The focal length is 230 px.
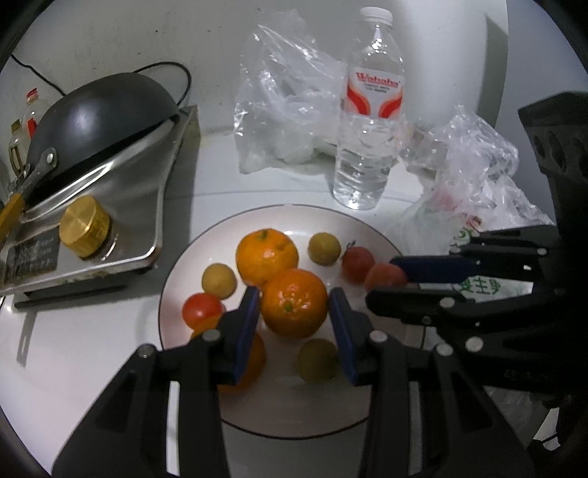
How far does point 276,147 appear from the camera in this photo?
0.301 m

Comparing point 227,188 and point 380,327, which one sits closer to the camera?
point 380,327

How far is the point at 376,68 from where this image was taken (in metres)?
0.147

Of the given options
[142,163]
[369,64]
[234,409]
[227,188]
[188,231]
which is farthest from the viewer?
[227,188]

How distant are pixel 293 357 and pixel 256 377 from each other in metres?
0.032

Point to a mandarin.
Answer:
[294, 302]

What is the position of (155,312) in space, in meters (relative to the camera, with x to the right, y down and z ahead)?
(-0.113, 0.062, 0.153)

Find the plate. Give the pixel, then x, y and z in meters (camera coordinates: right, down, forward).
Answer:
[294,411], at (0.001, 0.095, 0.096)

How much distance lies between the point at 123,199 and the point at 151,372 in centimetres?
13.7

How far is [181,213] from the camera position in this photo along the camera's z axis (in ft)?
0.805

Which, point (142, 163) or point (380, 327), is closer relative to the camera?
point (380, 327)

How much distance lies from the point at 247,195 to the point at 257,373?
0.693 ft

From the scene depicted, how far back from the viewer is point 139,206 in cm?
13.2

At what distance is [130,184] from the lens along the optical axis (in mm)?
148

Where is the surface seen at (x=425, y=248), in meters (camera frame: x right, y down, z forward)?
(0.128, 0.011, 0.188)

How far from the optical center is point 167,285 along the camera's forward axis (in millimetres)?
137

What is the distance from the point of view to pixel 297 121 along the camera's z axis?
0.238 metres

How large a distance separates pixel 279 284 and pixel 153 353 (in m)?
0.072

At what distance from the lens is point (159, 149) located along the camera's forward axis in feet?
0.636
